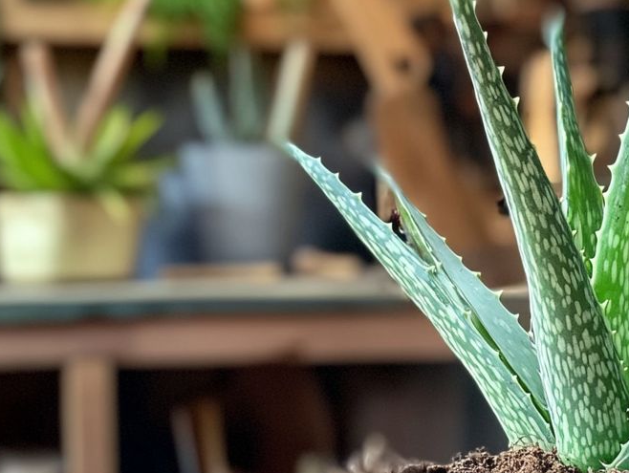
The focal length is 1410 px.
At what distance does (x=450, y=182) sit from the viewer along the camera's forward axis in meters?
2.15

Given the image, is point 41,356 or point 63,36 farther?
point 63,36

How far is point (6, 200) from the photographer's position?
89.5 inches

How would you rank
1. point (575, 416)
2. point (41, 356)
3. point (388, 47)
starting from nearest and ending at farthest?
point (575, 416), point (41, 356), point (388, 47)

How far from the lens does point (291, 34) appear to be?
9.10 feet

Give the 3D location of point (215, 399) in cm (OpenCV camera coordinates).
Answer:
(-18, 29, 249)

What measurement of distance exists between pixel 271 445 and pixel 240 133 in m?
0.57

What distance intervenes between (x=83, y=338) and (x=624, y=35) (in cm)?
119

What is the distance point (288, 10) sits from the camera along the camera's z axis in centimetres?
277

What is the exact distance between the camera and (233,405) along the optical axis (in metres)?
2.59

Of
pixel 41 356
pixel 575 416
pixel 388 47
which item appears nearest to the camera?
pixel 575 416

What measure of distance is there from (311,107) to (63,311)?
0.99 meters

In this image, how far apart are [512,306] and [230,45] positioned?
1380 millimetres

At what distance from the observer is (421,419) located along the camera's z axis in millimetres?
2491

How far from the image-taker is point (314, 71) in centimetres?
286

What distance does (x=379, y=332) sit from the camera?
6.91 feet

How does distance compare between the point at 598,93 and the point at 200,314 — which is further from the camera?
the point at 598,93

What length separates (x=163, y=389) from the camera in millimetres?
2673

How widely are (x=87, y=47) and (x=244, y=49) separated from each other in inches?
12.0

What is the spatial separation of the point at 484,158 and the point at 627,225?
2093 millimetres

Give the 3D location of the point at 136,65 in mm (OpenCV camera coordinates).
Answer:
(-349, -335, 2789)

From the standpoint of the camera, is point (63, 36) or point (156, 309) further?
point (63, 36)

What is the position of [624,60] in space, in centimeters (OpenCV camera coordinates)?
(58, -33, 262)
